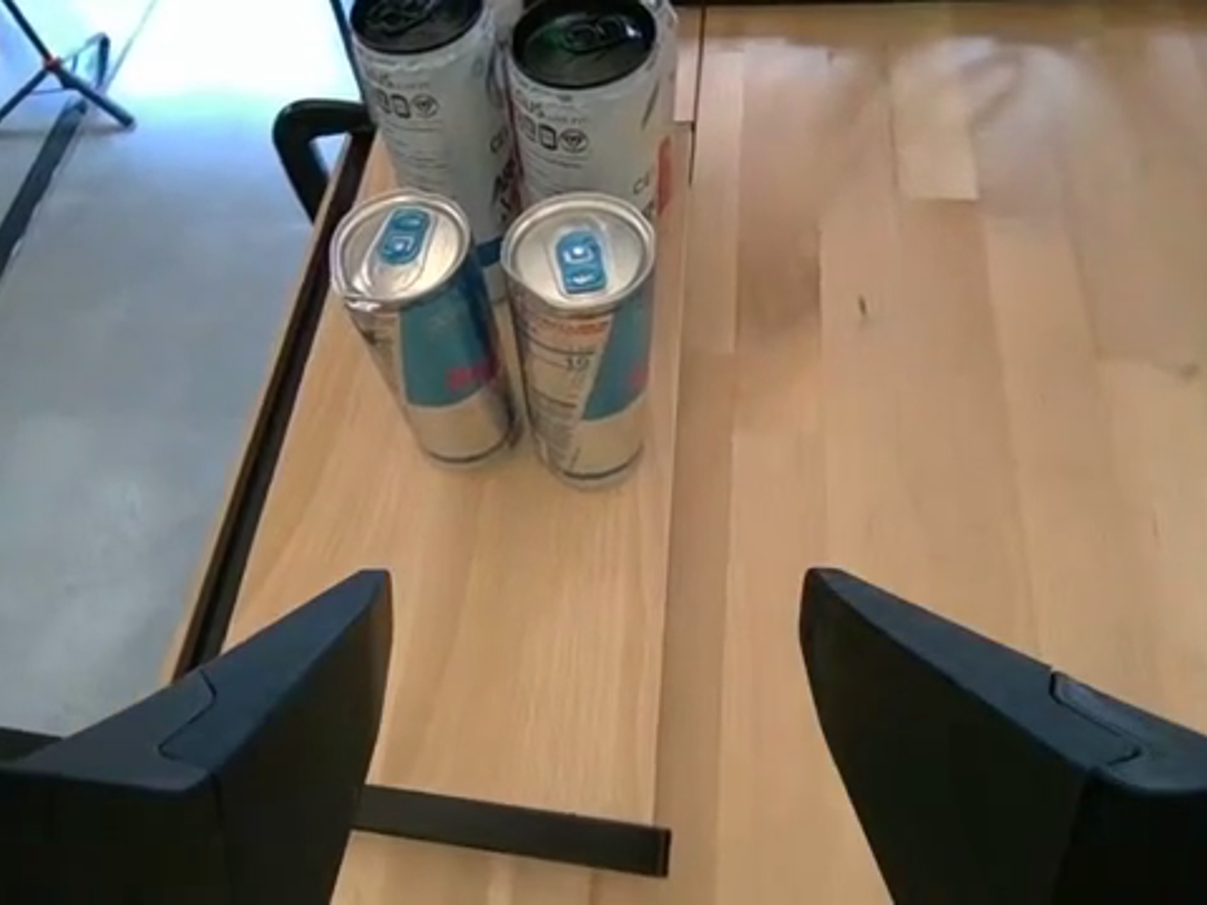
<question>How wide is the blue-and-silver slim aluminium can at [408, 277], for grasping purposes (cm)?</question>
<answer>4.9cm.</answer>
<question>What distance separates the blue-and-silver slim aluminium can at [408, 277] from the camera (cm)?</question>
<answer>28.6cm.</answer>
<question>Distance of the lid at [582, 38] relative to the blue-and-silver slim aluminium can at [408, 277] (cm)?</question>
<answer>11.1cm.</answer>
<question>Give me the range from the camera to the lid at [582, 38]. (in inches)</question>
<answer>11.8in.</answer>
